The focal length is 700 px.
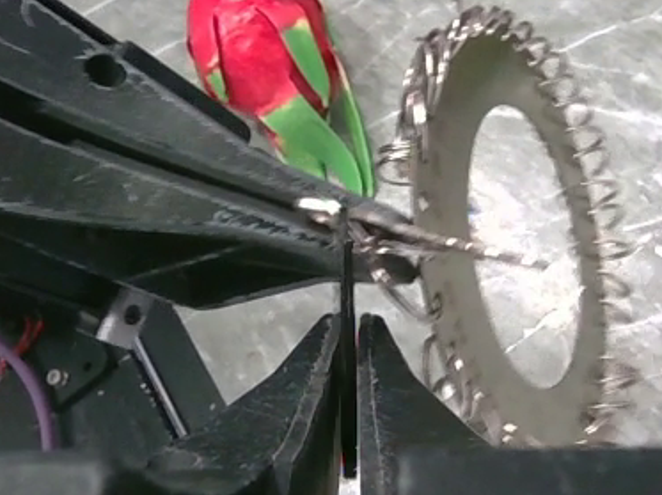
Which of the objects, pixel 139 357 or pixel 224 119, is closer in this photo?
pixel 224 119

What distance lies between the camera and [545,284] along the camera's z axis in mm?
387

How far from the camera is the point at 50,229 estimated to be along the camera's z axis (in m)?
0.17

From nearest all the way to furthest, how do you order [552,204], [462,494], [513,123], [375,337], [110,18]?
[462,494]
[375,337]
[552,204]
[513,123]
[110,18]

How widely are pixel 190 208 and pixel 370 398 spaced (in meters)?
0.07

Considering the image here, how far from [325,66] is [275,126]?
1.93 inches

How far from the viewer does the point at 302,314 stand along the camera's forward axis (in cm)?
43.5

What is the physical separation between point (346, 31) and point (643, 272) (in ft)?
0.88

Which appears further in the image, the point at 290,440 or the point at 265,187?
the point at 265,187

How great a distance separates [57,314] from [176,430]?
4.92 inches

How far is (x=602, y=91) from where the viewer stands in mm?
415

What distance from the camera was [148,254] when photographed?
0.19 meters

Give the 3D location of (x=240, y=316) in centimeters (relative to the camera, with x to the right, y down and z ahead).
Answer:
(-5.7, 4.4, 45.1)

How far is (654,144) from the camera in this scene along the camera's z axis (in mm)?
392

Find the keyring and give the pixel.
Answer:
[574,247]

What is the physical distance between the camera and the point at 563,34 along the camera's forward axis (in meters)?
0.44

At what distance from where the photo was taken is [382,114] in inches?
18.36

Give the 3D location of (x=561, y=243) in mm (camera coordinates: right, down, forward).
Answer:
(132, -2, 391)
